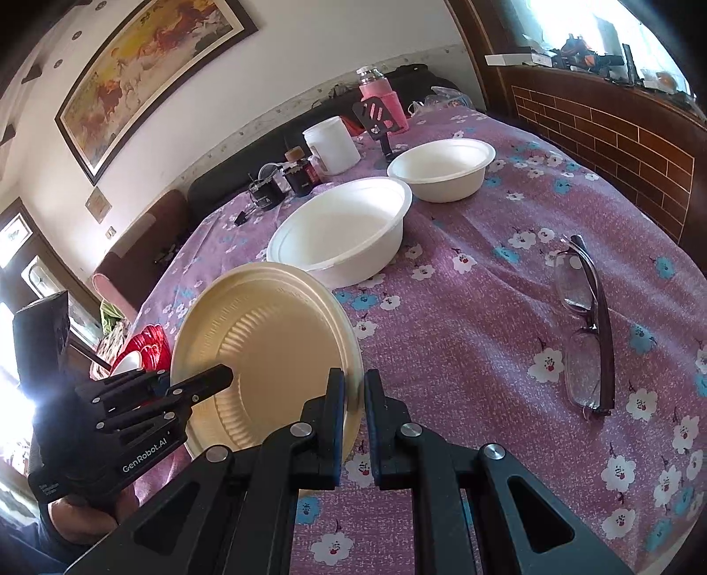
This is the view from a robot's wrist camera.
Prompt: Compare the depth of pixel <543, 466> and pixel <151, 473>; which is closer to the camera?
Response: I'd say pixel <543, 466>.

Prompt: the camera and pixel <509, 393> less than 200 millimeters apart?
Response: yes

Prompt: what depth is pixel <210, 396> at
Response: Roughly 177 millimeters from the viewpoint.

